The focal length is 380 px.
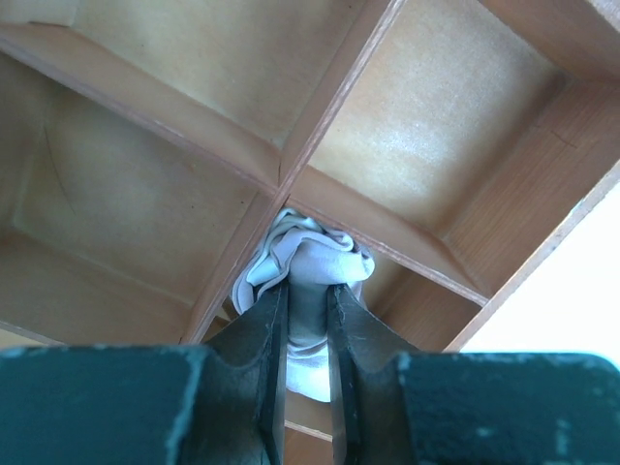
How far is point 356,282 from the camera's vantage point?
0.433 ft

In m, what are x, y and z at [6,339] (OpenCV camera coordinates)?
(-0.144, 0.049, 0.175)

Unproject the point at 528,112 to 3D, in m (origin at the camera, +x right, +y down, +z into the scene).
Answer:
(0.085, -0.049, 0.148)

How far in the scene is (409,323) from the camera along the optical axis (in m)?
0.167

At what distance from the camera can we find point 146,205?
15.2 cm

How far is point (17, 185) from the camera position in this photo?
0.464 feet

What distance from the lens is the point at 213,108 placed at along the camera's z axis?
138 mm

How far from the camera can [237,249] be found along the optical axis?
0.418ft

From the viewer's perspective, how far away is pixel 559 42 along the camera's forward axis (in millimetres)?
121

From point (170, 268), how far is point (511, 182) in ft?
0.481

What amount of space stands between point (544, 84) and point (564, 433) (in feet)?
0.499

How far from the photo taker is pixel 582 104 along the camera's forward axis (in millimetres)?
134

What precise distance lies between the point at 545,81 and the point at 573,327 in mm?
140

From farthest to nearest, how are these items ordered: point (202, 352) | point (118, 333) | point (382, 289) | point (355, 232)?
point (382, 289) → point (118, 333) → point (355, 232) → point (202, 352)

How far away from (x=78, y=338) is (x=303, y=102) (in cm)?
11.5

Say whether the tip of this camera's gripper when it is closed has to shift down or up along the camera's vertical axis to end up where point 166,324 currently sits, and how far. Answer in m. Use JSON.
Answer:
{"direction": "down", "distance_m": 0.019}

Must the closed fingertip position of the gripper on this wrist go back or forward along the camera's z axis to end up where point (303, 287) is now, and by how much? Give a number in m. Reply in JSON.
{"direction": "back", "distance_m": 0.024}

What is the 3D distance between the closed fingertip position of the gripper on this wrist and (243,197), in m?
0.043

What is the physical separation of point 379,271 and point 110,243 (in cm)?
11.8

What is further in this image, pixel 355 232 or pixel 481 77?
pixel 481 77

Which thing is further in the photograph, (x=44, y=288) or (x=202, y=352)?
(x=44, y=288)

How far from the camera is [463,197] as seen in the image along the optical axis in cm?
16.2

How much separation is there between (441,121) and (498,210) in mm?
42

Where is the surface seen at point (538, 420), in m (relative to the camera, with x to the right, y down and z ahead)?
(0.019, 0.015, 0.031)

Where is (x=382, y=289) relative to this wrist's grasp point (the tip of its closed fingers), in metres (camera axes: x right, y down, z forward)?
(0.035, 0.008, 0.031)

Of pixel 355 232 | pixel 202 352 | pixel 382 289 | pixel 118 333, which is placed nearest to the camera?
pixel 202 352
